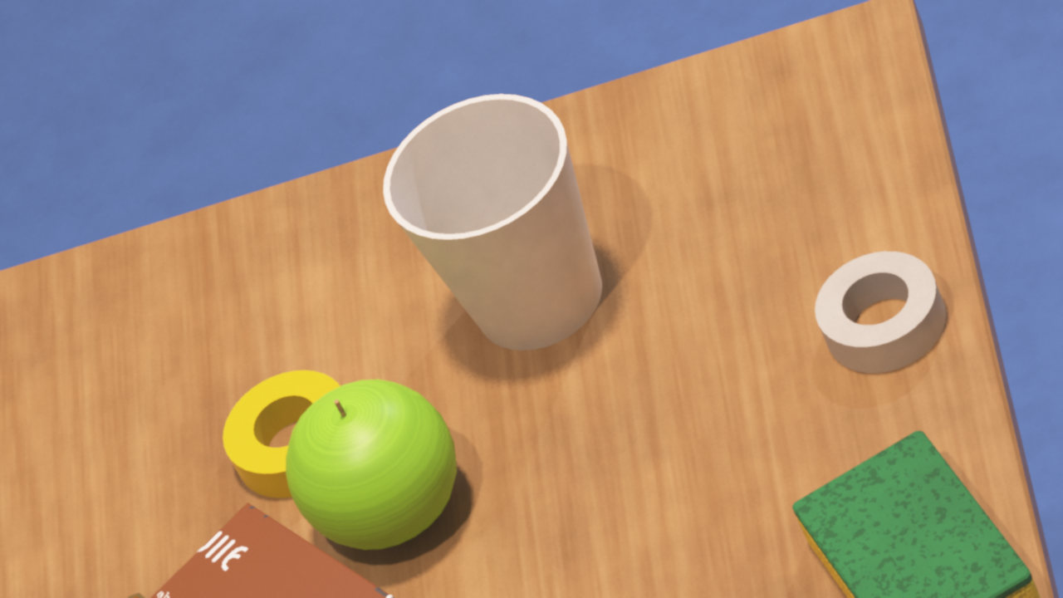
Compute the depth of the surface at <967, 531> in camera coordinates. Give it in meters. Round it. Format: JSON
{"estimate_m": 1.9}
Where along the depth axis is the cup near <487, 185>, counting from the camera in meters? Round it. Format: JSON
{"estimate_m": 2.1}
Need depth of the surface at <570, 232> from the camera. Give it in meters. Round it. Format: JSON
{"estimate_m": 2.1}
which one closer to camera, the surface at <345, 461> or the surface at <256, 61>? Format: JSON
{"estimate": "surface at <345, 461>"}
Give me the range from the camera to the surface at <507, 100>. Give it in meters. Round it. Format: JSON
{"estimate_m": 2.1}
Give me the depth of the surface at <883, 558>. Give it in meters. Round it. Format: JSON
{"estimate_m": 1.9}
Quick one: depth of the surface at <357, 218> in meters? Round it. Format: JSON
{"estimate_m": 2.2}
